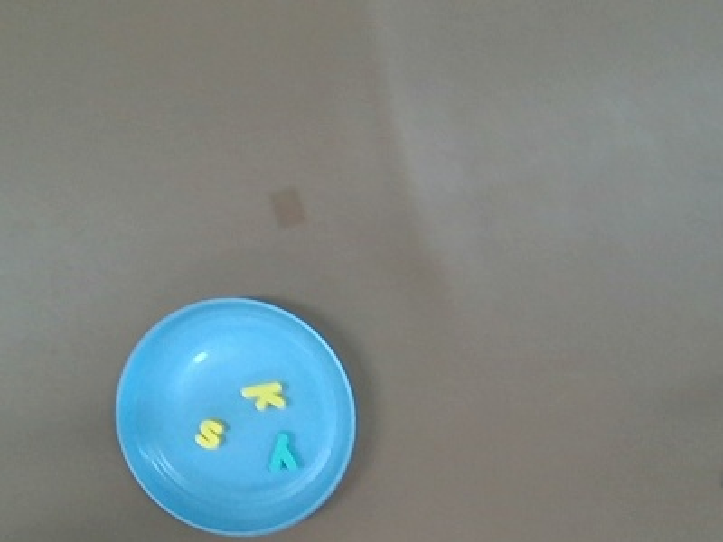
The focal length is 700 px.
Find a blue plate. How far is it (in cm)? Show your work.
Position in the image: (248, 474)
Edges: (116, 417), (355, 417)
Size in pixels = 355 - 116 = 239 px
Actual size ≈ 19.8 cm
Distance from the camera = focal length · actual size / size in pixels = 700 · 19.8 / 239 = 58.0 cm
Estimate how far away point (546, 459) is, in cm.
58.9
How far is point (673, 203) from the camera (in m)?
0.55
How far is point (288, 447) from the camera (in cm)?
59.1
